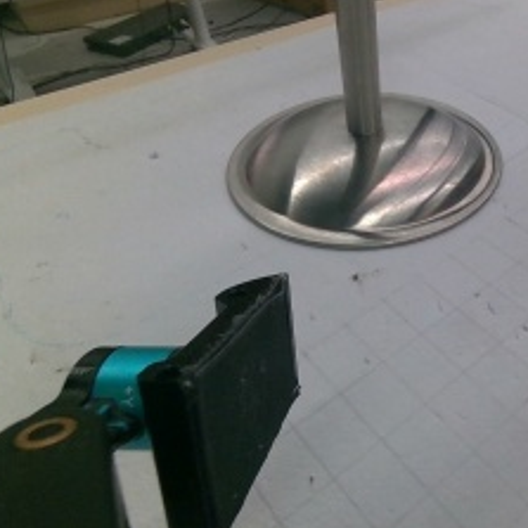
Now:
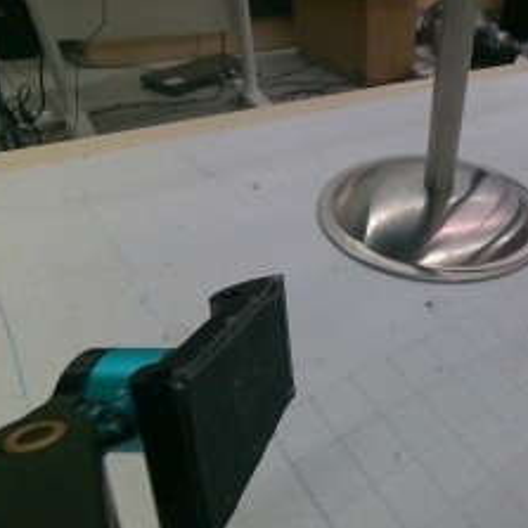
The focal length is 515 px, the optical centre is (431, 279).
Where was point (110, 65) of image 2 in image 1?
[48, 29]
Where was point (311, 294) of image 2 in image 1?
[214, 282]
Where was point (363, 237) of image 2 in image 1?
[286, 204]
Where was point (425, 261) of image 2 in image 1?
[356, 225]
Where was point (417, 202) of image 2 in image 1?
[347, 153]
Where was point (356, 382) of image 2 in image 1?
hidden
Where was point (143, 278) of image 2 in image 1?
[10, 285]
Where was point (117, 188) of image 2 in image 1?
out of view
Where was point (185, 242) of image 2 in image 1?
[66, 234]
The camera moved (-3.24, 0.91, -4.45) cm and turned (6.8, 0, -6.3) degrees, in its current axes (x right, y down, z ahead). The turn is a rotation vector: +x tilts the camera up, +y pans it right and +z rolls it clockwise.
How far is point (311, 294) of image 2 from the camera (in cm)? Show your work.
In image 1: (214, 282)
Lens distortion: small
Without the rotation = (214, 282) rotated by (-6.8, 0, 6.3) degrees = (211, 319)
Disparity in x = 211 − 311 = -100 px
Pixels from centre = 211 − 431 = -220 px
Depth = (focal length × move right − pixels from centre × move ahead) ÷ disparity = (515 × (-3.24) − (-220) × (-4.45)) ÷ (-100) = (-1668.6 − 979) ÷ (-100) = -2647.6 ÷ (-100) = 26.5 cm
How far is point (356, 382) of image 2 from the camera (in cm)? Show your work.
In image 1: hidden, so can't triangulate
Estimated depth ≈ 22.2 cm
